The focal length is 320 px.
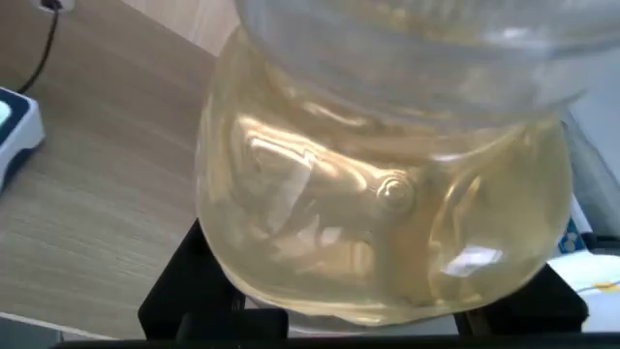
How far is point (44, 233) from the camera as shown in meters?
0.37

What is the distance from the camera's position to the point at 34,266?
0.35 meters

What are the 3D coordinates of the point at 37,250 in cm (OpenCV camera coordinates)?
(-31.2, 9.1, 35.9)

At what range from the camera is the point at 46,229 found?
0.37 metres

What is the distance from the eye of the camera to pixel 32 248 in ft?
1.18

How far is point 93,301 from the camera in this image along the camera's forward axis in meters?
0.36

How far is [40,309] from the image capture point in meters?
0.34

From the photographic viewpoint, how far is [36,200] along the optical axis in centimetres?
37.7

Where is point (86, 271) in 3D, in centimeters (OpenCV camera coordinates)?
(-26.0, 11.8, 36.7)

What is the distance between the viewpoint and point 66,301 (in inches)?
13.79

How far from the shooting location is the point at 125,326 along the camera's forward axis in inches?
14.57
